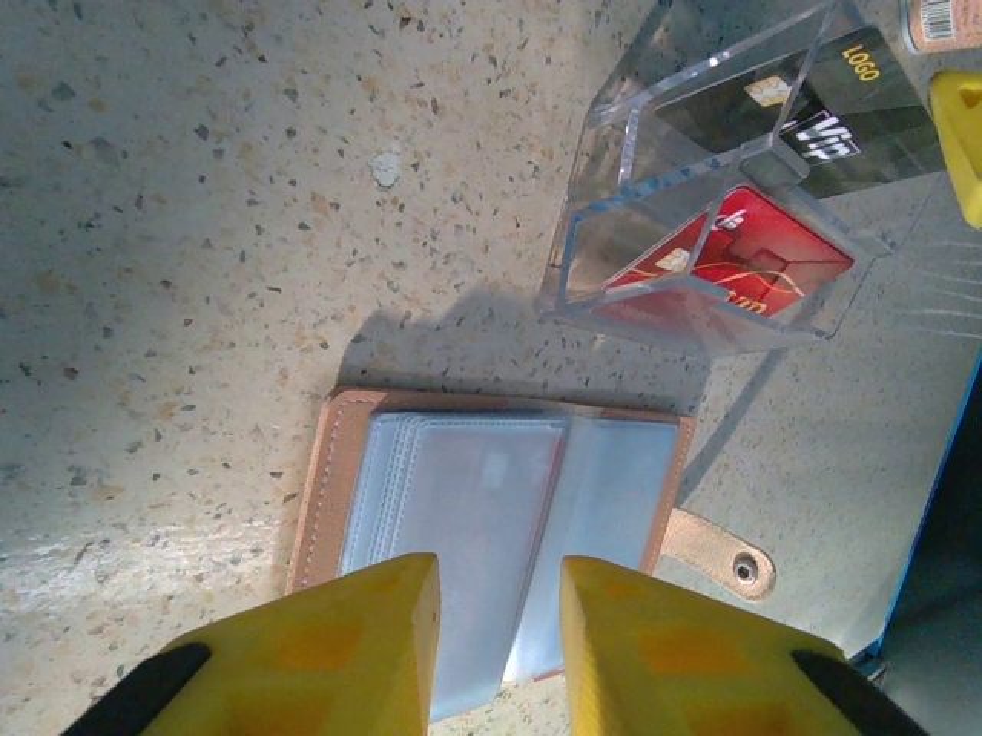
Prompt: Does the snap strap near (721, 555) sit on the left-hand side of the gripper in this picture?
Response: no

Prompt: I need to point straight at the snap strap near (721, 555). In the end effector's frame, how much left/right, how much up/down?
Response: 9.1 cm right, then 10.6 cm down.

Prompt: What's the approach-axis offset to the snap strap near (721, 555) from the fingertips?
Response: 11.6 cm.

